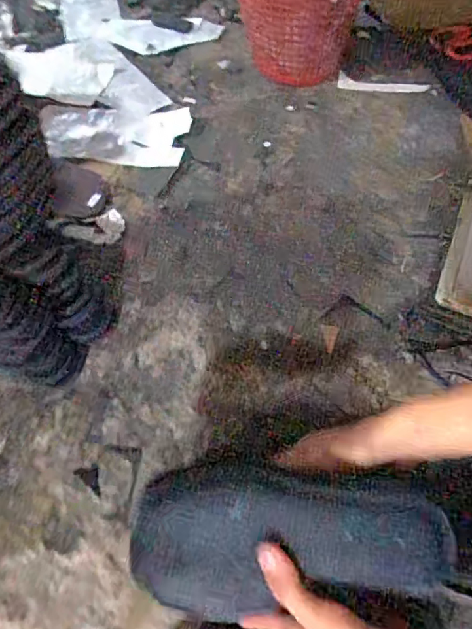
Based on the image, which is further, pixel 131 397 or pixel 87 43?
pixel 87 43

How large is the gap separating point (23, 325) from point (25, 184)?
0.227m

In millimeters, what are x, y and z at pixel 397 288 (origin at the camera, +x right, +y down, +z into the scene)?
(219, -37, 671)

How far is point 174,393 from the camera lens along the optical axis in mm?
629

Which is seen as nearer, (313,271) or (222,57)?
(313,271)

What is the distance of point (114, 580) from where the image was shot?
1.794 feet

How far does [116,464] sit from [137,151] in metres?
0.499

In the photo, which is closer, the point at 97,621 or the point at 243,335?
the point at 97,621

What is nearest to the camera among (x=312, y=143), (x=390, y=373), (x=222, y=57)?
(x=390, y=373)

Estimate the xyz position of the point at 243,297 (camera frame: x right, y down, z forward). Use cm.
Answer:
(1.1, -2.6, 68.9)

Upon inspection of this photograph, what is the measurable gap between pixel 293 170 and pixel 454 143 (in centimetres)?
27.9

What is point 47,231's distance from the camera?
2.421 feet

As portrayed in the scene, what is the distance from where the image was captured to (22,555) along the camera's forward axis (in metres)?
0.557

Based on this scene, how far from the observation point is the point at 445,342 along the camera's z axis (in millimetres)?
621

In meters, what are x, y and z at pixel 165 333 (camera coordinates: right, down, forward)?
(-0.091, 0.021, 0.665)

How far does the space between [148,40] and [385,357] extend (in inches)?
31.72

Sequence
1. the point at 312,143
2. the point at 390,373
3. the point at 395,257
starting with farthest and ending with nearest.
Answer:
the point at 312,143
the point at 395,257
the point at 390,373

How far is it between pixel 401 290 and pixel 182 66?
610 mm

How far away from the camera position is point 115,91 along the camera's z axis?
89.9 cm

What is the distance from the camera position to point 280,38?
2.665 feet

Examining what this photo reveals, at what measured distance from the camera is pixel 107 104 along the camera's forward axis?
2.922ft

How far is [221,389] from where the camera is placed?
0.624 m
